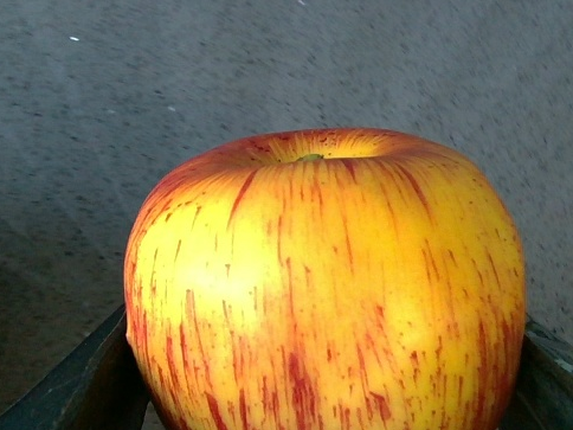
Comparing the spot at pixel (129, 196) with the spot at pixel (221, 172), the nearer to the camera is the spot at pixel (221, 172).
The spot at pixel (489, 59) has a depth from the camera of 30.5 centimeters.
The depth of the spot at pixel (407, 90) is 28.7 centimeters.
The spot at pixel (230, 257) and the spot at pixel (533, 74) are 30.6 centimeters apart.
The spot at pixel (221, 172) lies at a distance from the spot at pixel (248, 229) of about 1.7 centimeters.
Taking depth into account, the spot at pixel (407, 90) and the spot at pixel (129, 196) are 17.4 centimeters apart.
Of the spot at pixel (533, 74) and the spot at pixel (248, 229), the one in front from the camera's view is the spot at pixel (248, 229).
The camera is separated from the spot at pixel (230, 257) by 6.6 centimeters.
